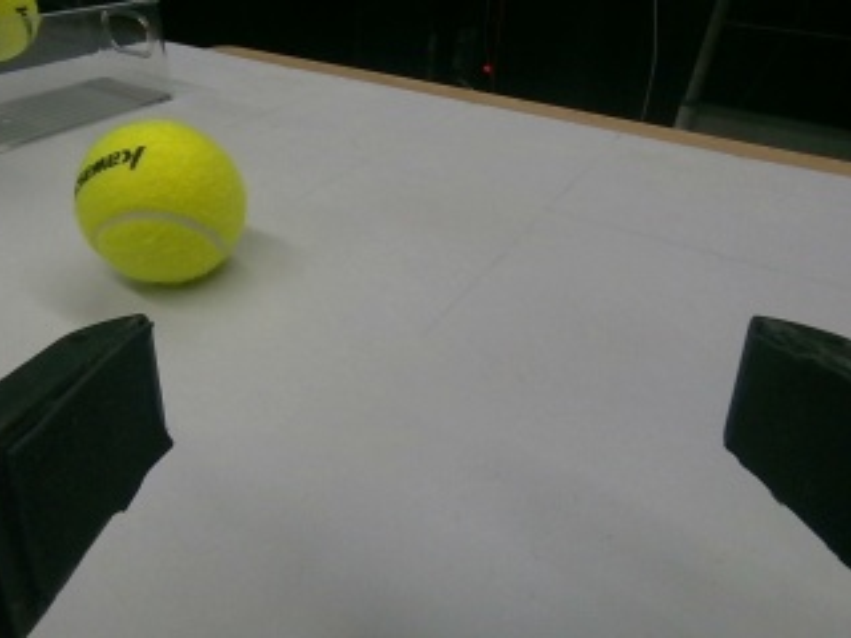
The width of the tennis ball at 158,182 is 6.1 centimeters.
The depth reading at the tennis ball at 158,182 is 21.0 centimeters.
